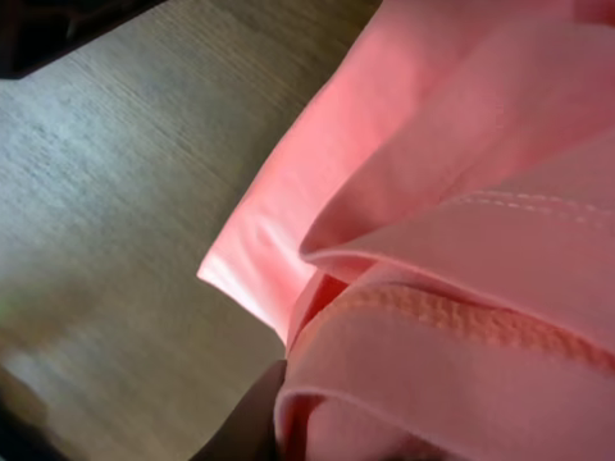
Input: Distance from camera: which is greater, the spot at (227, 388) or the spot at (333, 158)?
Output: The spot at (227, 388).
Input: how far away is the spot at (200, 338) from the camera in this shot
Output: It's 0.228 m away.
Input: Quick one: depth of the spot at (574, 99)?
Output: 0.133 m, roughly.
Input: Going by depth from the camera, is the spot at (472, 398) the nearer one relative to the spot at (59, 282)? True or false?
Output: true
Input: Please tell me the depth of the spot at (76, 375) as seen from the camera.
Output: Roughly 0.267 m.
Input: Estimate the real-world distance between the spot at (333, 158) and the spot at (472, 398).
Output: ~0.125 m
